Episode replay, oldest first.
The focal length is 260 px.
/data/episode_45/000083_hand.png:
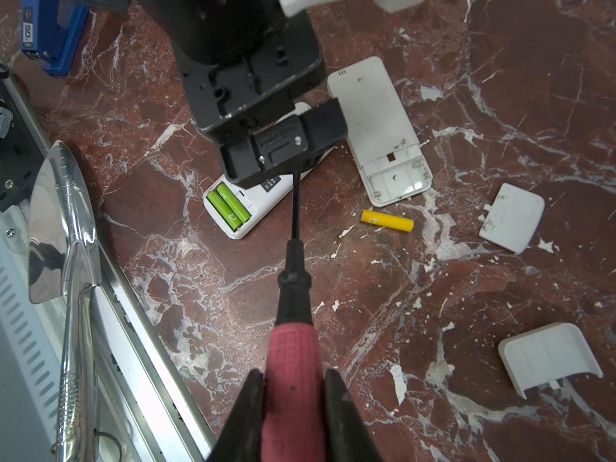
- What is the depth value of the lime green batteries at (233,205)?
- 234 millimetres
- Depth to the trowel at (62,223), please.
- 252 millimetres
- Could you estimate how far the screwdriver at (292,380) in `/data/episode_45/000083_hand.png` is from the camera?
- 80 millimetres
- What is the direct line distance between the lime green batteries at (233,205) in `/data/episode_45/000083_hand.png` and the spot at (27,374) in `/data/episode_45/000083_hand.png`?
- 260 millimetres
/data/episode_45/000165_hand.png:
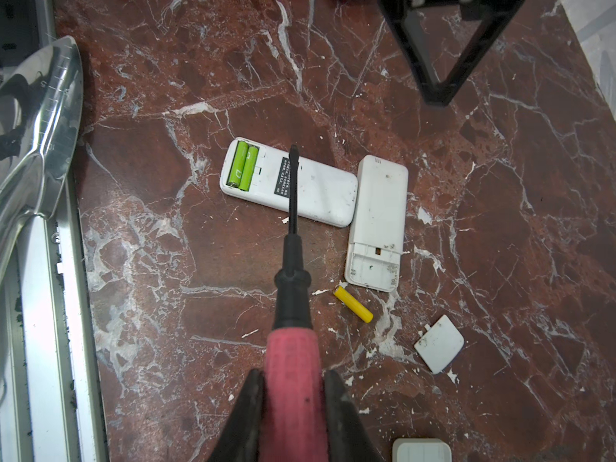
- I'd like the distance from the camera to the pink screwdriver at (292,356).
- 84 millimetres
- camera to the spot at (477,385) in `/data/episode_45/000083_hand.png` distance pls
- 212 millimetres
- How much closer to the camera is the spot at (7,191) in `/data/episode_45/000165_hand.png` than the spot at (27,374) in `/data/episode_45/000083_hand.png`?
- 43 millimetres
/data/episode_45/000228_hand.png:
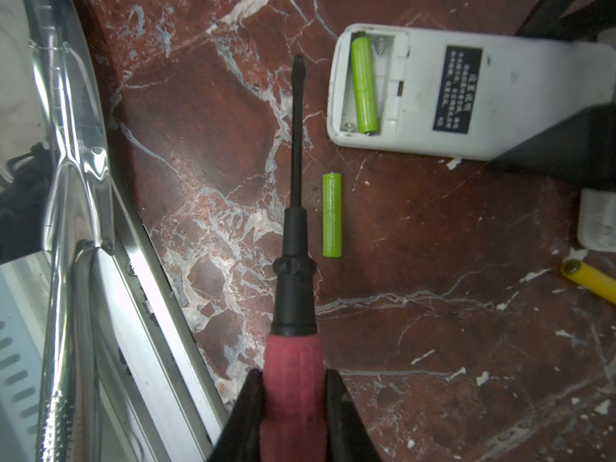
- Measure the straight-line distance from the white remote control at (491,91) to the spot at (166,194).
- 181 millimetres
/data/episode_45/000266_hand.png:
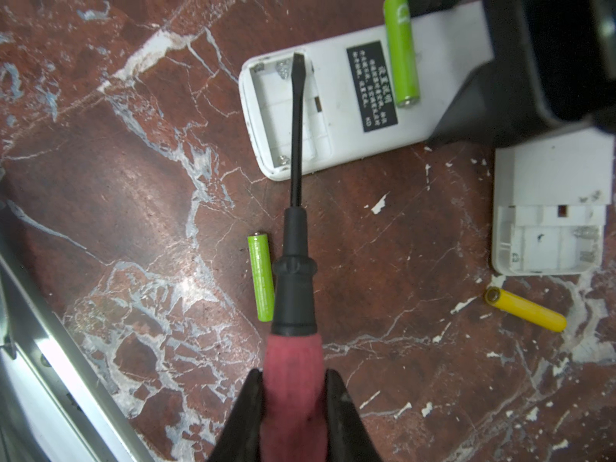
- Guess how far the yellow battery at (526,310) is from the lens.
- 154 millimetres
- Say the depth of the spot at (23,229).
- 126 millimetres
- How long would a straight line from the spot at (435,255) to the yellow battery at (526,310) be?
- 57 millimetres
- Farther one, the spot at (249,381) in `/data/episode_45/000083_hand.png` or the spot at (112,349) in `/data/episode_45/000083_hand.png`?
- The spot at (112,349) in `/data/episode_45/000083_hand.png`
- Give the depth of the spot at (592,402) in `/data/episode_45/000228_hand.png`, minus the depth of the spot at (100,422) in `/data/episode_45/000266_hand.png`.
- 22 millimetres
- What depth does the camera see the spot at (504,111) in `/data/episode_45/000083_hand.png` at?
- 248 millimetres
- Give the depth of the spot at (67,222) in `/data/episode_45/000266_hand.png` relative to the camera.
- 129 millimetres
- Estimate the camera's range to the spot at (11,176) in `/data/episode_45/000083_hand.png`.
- 270 millimetres
